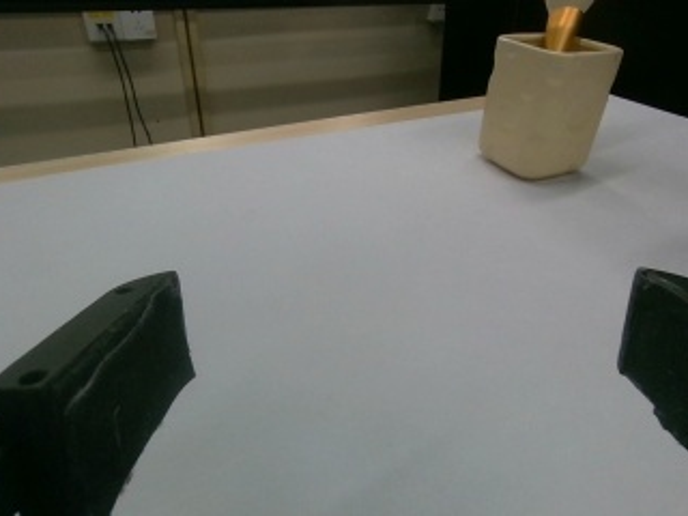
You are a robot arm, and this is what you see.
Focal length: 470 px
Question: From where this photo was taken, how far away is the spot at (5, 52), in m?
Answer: 1.163

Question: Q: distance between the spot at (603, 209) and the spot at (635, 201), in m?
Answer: 0.039

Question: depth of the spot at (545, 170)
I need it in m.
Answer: 0.403

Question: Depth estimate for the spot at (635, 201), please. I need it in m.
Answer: 0.387

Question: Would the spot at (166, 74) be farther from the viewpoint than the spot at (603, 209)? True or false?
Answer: True.

